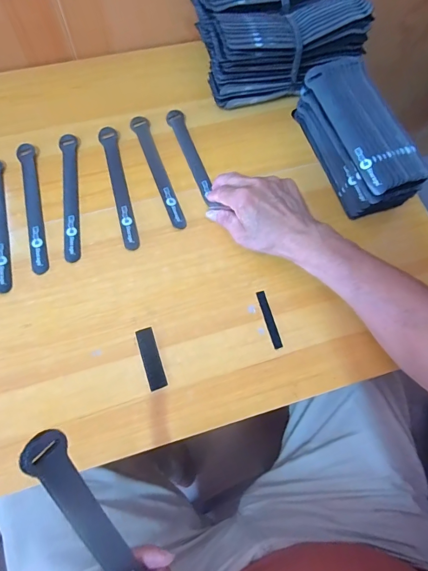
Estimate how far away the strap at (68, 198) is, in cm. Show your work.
Edge pixels: (68, 134), (72, 263)
Real size ≈ 17.4 cm
Size in pixels = √((72 - 68)² + (263 - 134)²) = 129 px
Focal length ≈ 350 px
Distance from the camera = focal length · real size / size in pixels = 350 · 17.4 / 129 = 47.2 cm
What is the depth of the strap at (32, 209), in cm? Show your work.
Edge pixels: (25, 143), (39, 274)
Real size ≈ 17.3 cm
Size in pixels = √((39 - 25)² + (274 - 143)²) = 132 px
Distance from the camera = focal length · real size / size in pixels = 350 · 17.3 / 132 = 45.9 cm
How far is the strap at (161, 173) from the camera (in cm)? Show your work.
Edge pixels: (136, 117), (184, 228)
Real size ≈ 17.0 cm
Size in pixels = √((184 - 136)² + (228 - 117)²) = 121 px
Distance from the camera = focal length · real size / size in pixels = 350 · 17.0 / 121 = 49.2 cm
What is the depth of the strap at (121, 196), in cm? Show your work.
Edge pixels: (106, 126), (131, 250)
Real size ≈ 17.2 cm
Size in pixels = √((131 - 106)² + (250 - 126)²) = 126 px
Distance from the camera = focal length · real size / size in pixels = 350 · 17.2 / 126 = 47.8 cm
